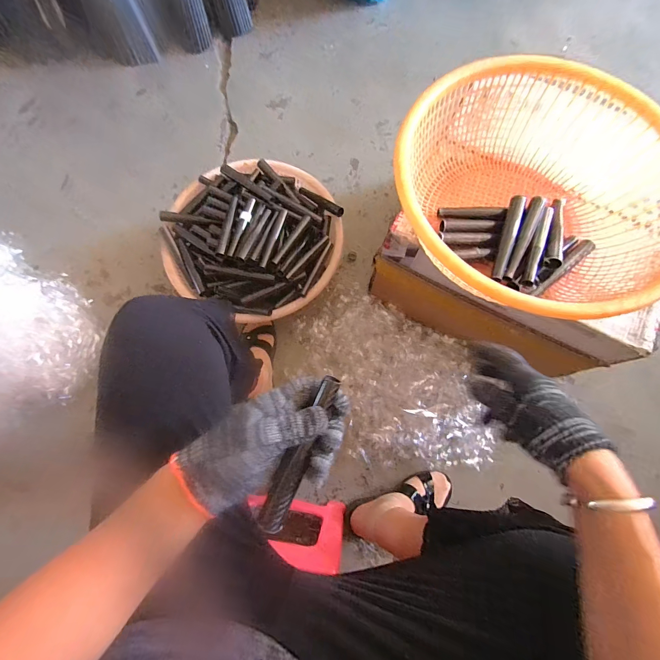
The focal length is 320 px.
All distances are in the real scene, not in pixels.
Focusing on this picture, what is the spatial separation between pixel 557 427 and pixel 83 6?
153.9cm

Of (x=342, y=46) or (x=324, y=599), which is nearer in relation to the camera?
(x=324, y=599)

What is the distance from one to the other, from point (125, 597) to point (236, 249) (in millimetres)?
561

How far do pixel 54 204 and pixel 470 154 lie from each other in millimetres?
1090

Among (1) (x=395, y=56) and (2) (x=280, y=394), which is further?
(1) (x=395, y=56)

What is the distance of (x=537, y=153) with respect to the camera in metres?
0.566

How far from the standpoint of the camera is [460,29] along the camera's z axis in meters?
1.037

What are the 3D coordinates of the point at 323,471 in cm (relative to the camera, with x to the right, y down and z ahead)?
(-0.6, 11.9, 27.1)

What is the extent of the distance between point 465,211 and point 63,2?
4.355 ft

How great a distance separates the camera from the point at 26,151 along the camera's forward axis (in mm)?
935

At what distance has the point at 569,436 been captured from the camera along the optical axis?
0.892 feet

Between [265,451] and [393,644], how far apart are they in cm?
26.9

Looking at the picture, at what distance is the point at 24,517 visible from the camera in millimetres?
691

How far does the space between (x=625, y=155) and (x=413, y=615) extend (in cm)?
70.0

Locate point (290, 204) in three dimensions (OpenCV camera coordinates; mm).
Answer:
(-90, -285, 724)

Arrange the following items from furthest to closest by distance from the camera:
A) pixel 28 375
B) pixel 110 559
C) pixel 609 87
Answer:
pixel 28 375
pixel 609 87
pixel 110 559

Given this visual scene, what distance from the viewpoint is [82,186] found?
92.1 cm

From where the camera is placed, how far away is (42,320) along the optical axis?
65.4 centimetres

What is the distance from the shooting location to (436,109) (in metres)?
0.484

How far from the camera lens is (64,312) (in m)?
0.683

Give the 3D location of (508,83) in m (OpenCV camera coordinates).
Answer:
(0.280, -0.386, 0.501)

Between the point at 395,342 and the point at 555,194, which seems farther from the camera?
the point at 395,342

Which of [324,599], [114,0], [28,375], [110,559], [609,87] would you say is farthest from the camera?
[114,0]
